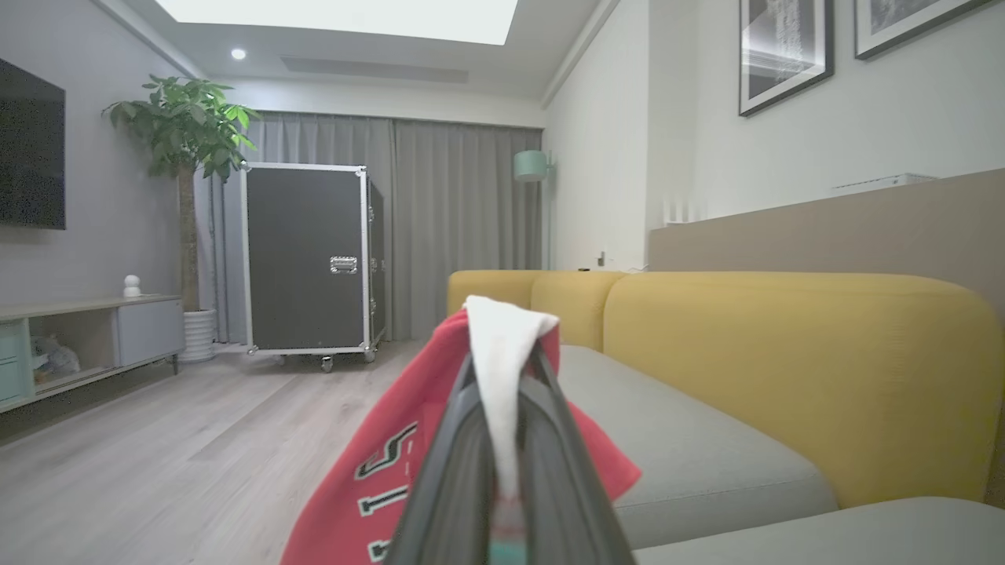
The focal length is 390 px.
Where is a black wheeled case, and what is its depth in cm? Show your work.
Pixel: (311, 260)
Endpoints: (311, 164), (316, 355)
Apparent size = √((316 - 311)² + (355 - 164)²) = 191 px
True size ≈ 115.7 cm
Distance from the camera = focal length · true size / apparent size = 390 · 115.7 / 191 = 236.2 cm
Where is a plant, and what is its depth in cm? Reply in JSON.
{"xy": [185, 126], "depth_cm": 235.8}
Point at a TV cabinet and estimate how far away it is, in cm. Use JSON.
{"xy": [87, 330], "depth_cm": 178.1}
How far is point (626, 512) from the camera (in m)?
0.563
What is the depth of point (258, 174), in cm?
221.2
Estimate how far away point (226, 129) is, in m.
2.547
